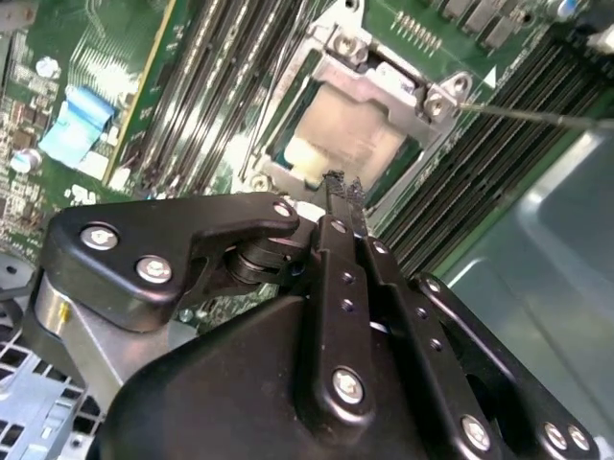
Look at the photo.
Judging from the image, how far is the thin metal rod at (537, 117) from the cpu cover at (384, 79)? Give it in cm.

7.2cm

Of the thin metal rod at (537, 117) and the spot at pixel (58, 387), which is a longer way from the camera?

the spot at pixel (58, 387)

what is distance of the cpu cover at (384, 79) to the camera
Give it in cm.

15.1cm

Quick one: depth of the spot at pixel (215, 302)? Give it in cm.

21.9cm

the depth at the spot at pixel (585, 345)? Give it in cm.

13.2cm

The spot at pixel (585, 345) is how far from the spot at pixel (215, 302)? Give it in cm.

17.3cm

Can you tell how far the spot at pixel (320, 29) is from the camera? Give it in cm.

14.6cm

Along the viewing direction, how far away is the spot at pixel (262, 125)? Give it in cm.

16.4cm

